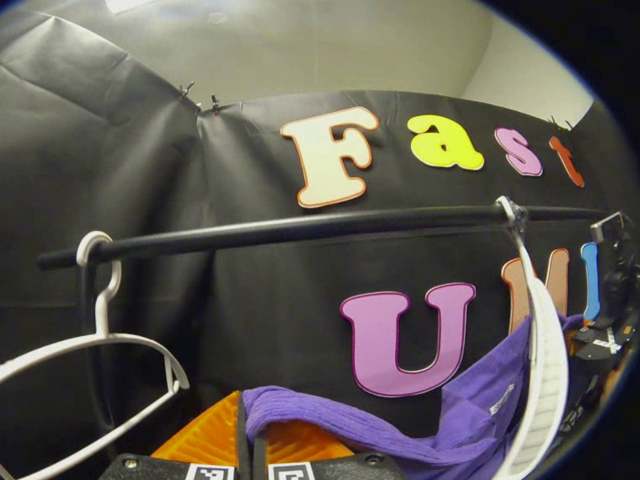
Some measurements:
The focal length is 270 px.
Input: Identify the one closer to the camera: the spot at 388,168 or the black rail @ 317,226.
Output: the black rail @ 317,226
Input: The black rail @ 317,226 is how far from the spot at 285,313? (Unit: mm)
Output: 409 mm
Input: How much farther from the viewer is the spot at 276,87 than the spot at 134,432? (Unit: mm)
Output: 651 mm
Input: Of the spot at 285,313 and the spot at 137,263, which is a longer way from the camera?
Output: the spot at 285,313
Input: Would the spot at 220,319 be farther from the viewpoint than the spot at 129,192? True or false?
Output: true
Input: Give me the direct distance from the spot at 388,168 to the spot at 129,192. (Unit: mm)
Output: 583 mm
Input: How far would I have to move to get from the spot at 134,432 to the spot at 137,263 in a straight line? (Unit: mm)
Output: 324 mm
